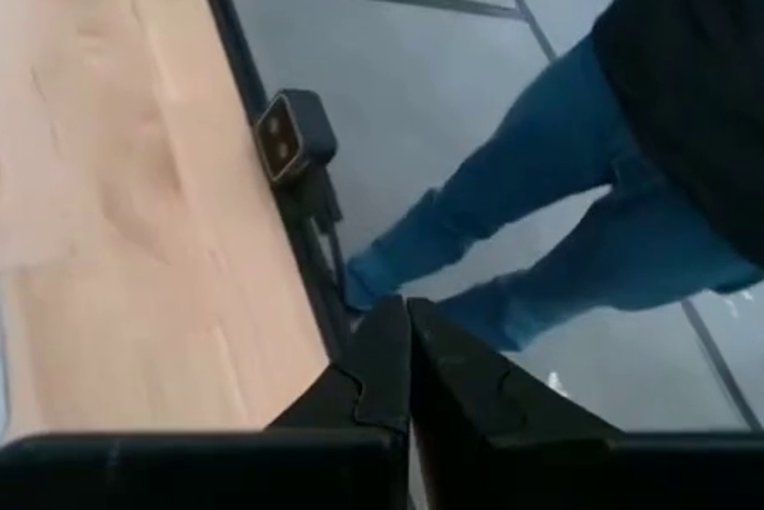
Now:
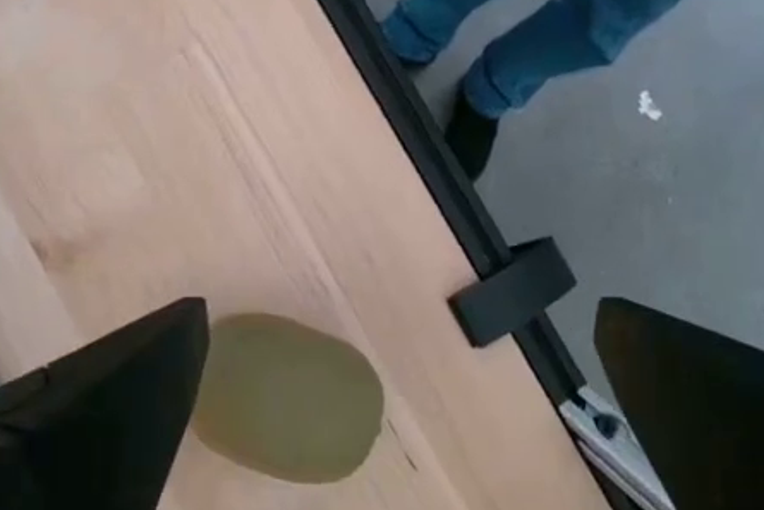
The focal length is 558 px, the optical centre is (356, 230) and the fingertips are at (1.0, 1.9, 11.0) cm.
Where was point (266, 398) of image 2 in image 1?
out of view
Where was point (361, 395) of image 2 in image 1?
out of view
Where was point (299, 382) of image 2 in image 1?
out of view
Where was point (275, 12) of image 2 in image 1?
[278, 305]
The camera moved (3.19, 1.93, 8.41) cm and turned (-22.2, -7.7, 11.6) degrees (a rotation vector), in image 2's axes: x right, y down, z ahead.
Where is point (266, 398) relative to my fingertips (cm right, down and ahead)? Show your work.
Match in image 1: out of view, so can't triangulate
Depth ≈ 16.8 cm
Right of the camera = (x − centre x) × depth ÷ focal length = (266 − 356) × 16.8 ÷ 558 = -2.7 cm
Down from the camera = (y − centre y) × depth ÷ focal length = (398 − 230) × 16.8 ÷ 558 = 5.1 cm
Offset = (right, down, depth) − fingertips = (-2.7, 5.1, 16.8) − (1.0, 1.9, 11.0) = (-3.7, 3.2, 5.8) cm
Between the fingers? no
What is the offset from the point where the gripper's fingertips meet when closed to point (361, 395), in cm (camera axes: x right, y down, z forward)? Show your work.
Match in image 1: out of view, so can't triangulate
Depth ≈ 17.8 cm
Right of the camera = (x − centre x) × depth ÷ focal length = (361 − 356) × 17.8 ÷ 558 = 0.2 cm
Down from the camera = (y − centre y) × depth ÷ focal length = (395 − 230) × 17.8 ÷ 558 = 5.3 cm
Offset = (right, down, depth) − fingertips = (0.2, 5.3, 17.8) − (1.0, 1.9, 11.0) = (-0.8, 3.4, 6.8) cm
Between the fingers? no
